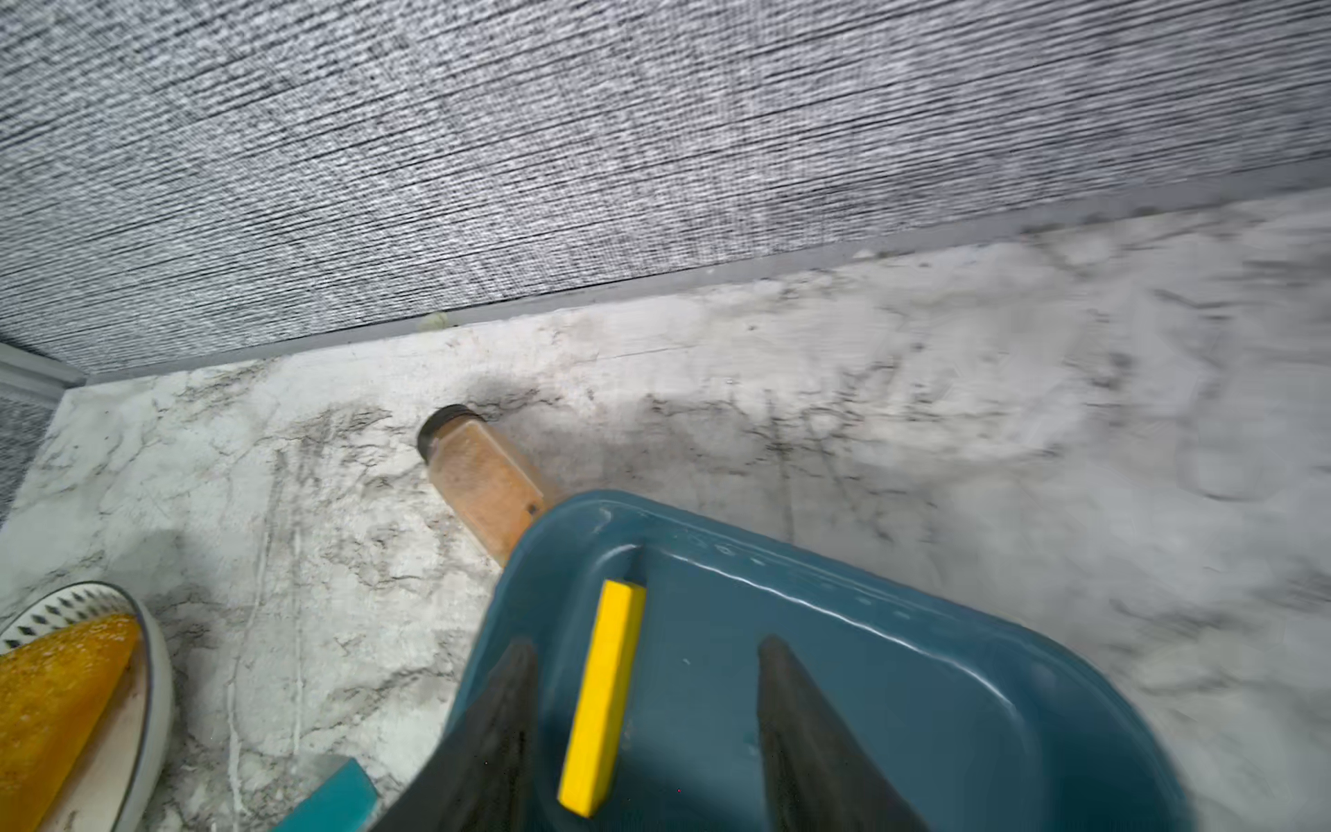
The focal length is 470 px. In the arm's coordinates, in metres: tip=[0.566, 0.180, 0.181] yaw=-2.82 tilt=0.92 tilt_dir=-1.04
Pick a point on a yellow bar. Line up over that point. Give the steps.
Yellow bar: at (603, 697)
Going straight down, the gripper lands at: (732, 649)
Offset right in the image: about -0.057 m
Offset up in the image: about -0.020 m
Image right, in the arm's axes = (cos(yaw), sin(yaw)) = (cos(-2.82), sin(-2.82)) = (-0.949, -0.316)
Image up, in the arm's axes = (-sin(yaw), cos(yaw)) = (0.316, -0.949)
Move = offset right * image right + offset up * image up = -0.057 * (-0.949, -0.316) + (-0.020) * (0.316, -0.949) = (0.048, 0.037) m
New position = tip + move = (0.566, 0.180) + (0.048, 0.037) = (0.614, 0.217) m
Distance to move = sqrt(0.048^2 + 0.037^2) = 0.061 m
Lined up to begin with (within 0.02 m)? 0.061 >= 0.02, so no
